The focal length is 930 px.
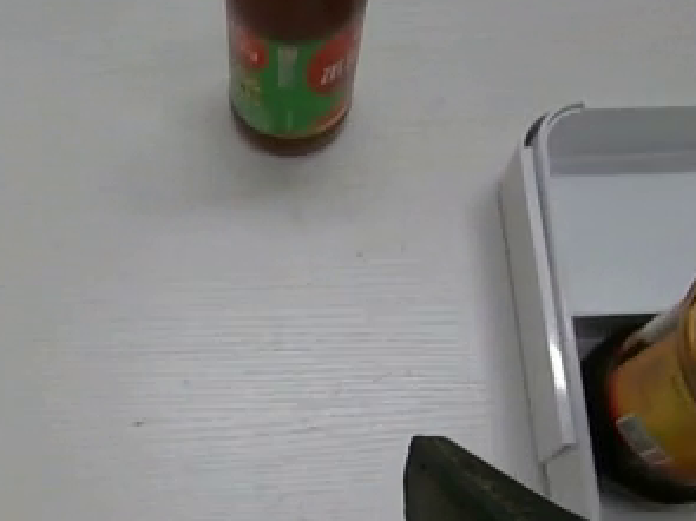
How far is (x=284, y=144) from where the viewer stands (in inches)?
16.08

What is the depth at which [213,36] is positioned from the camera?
17.21 inches

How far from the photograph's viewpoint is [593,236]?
15.90 inches

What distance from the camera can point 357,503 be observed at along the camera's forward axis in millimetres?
359

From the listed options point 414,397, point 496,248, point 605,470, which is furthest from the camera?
point 496,248

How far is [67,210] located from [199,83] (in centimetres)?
8.5

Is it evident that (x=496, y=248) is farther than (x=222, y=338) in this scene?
Yes

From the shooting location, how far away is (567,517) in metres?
0.108

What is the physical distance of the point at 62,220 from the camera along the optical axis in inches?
15.53

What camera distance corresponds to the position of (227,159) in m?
0.413

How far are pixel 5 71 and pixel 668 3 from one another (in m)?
0.305

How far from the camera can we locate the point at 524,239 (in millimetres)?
377

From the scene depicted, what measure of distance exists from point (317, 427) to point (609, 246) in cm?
14.1

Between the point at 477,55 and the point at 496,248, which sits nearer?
the point at 496,248

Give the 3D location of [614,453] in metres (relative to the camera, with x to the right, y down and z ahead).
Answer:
(0.092, 0.068, 0.340)

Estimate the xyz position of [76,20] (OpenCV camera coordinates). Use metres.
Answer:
(-0.128, -0.115, 0.435)

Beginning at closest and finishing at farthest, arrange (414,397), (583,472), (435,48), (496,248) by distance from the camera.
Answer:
(583,472) → (414,397) → (496,248) → (435,48)

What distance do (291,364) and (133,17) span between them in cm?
18.5

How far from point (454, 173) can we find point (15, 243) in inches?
7.58

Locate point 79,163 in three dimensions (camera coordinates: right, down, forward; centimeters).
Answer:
(-12.0, -4.4, 40.6)

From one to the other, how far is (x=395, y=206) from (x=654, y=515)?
15.9 centimetres

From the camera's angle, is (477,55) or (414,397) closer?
(414,397)

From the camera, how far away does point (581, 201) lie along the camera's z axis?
0.409 meters
